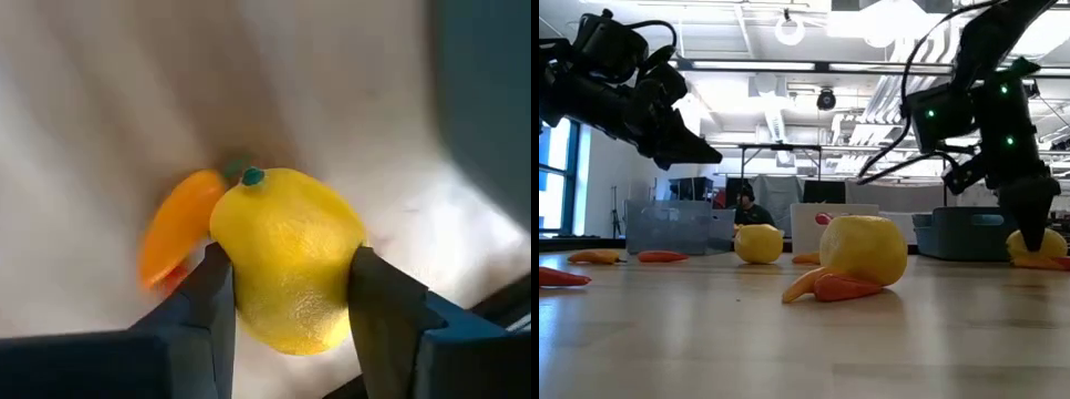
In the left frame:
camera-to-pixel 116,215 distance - 116 millimetres
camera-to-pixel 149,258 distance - 117 millimetres
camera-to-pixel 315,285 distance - 94 millimetres
